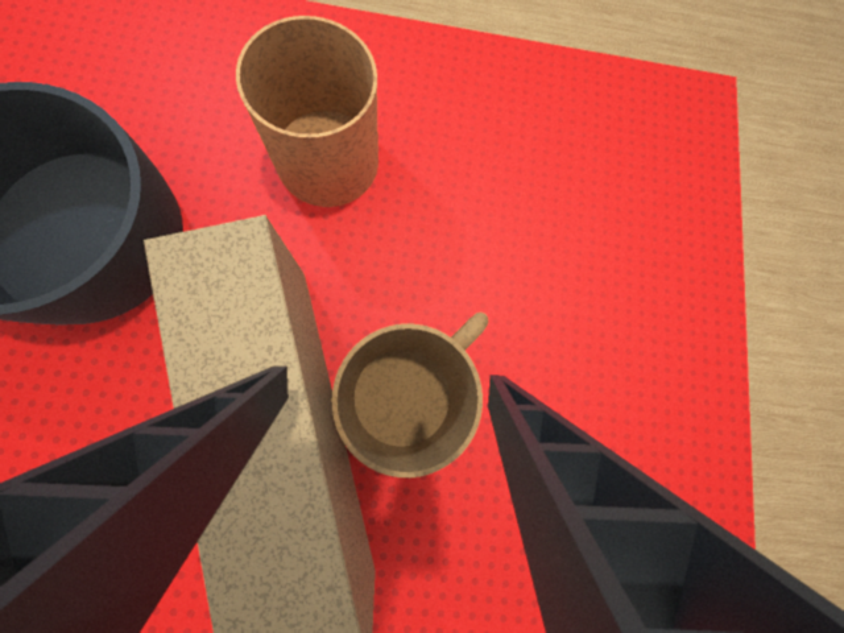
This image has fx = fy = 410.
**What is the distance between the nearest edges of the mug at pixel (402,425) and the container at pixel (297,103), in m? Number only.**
0.102

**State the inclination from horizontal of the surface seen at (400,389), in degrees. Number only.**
0

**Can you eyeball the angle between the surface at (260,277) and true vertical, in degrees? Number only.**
90

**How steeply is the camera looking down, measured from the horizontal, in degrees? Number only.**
78

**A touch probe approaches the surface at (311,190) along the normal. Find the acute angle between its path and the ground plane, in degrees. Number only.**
0

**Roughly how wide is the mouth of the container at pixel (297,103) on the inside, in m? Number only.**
0.069

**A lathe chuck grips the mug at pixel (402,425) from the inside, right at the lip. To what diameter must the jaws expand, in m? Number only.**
0.069

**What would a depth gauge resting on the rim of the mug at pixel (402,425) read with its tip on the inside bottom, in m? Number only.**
0.066

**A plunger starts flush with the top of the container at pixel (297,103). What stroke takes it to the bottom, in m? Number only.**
0.074

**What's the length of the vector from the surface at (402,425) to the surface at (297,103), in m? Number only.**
0.225

